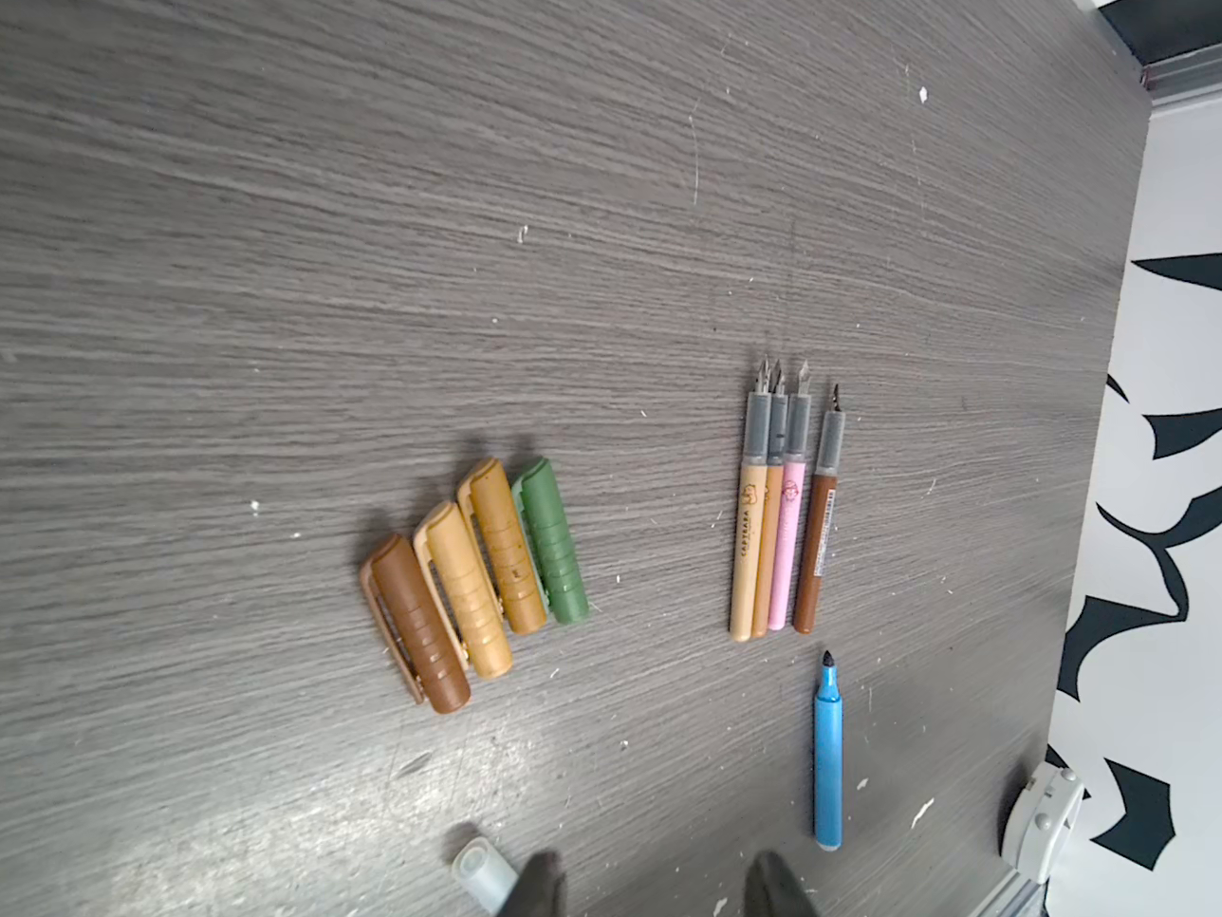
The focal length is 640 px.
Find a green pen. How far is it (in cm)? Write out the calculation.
Position in the image: (536, 487)
Endpoints: (529, 468), (574, 622)
Apparent size = sqrt((574 - 529)^2 + (622 - 468)^2) = 160 px
Actual size ≈ 5.6 cm
Depth = focal length * actual size / apparent size = 640 * 5.6 / 160 = 22.4 cm
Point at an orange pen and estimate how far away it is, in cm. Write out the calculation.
Position in the image: (441, 538)
Endpoints: (432, 509), (491, 678)
Apparent size = sqrt((491 - 432)^2 + (678 - 509)^2) = 179 px
Actual size ≈ 5.8 cm
Depth = focal length * actual size / apparent size = 640 * 5.8 / 179 = 20.7 cm
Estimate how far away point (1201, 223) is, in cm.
60.4
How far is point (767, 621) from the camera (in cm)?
31.5
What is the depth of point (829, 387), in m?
0.333
